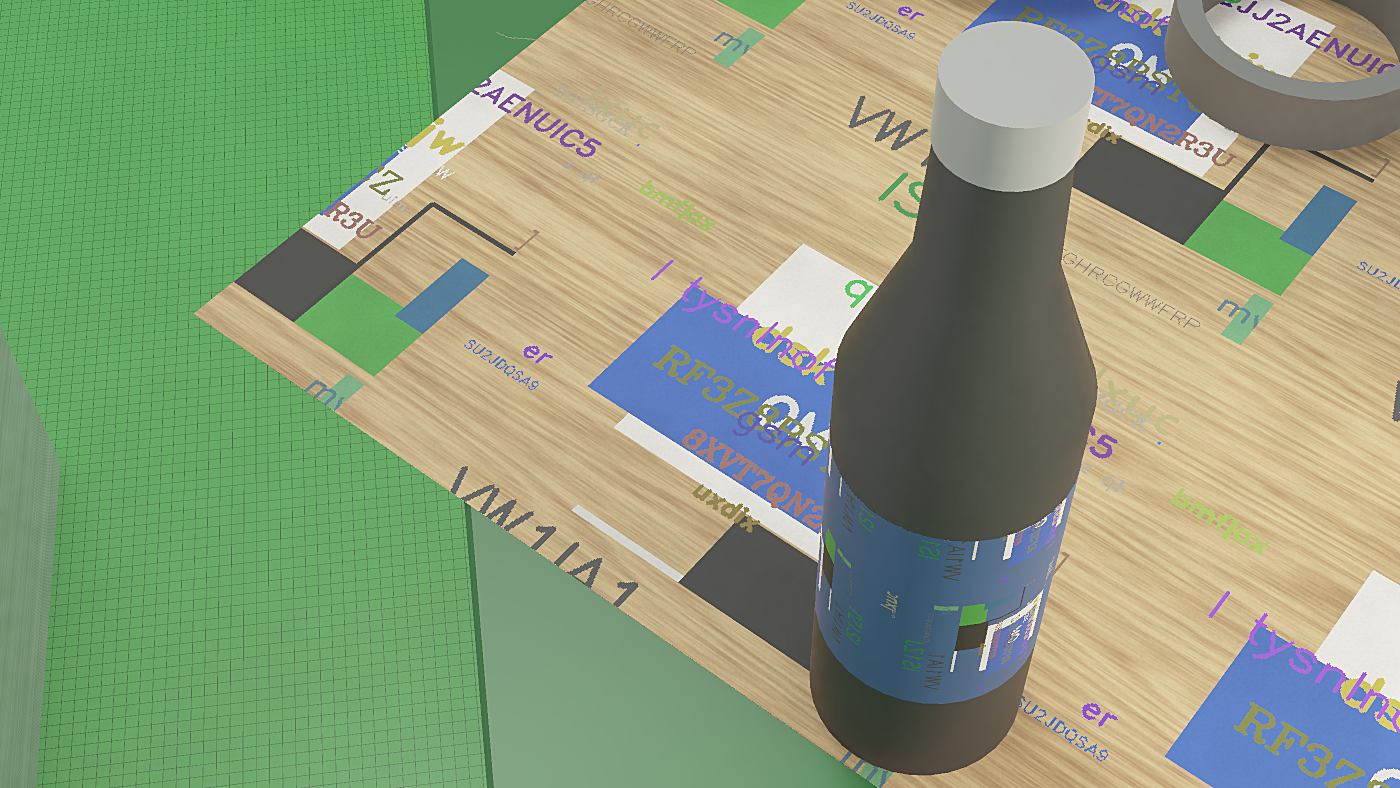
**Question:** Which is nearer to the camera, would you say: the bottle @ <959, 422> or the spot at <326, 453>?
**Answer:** the bottle @ <959, 422>

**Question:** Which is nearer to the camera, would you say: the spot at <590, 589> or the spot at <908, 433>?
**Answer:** the spot at <908, 433>

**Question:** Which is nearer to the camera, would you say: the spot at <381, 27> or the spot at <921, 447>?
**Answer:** the spot at <921, 447>

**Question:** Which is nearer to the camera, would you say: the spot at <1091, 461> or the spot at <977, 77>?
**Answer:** the spot at <977, 77>

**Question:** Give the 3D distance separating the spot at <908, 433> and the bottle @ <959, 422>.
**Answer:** 1.2 centimeters

